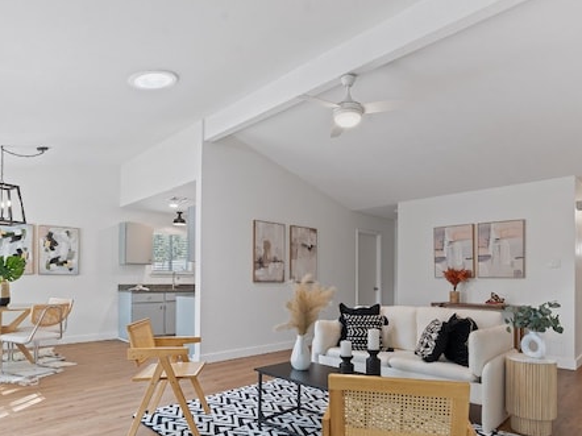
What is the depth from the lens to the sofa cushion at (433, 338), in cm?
342.0
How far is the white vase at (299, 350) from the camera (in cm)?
304.7
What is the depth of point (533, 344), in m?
3.008
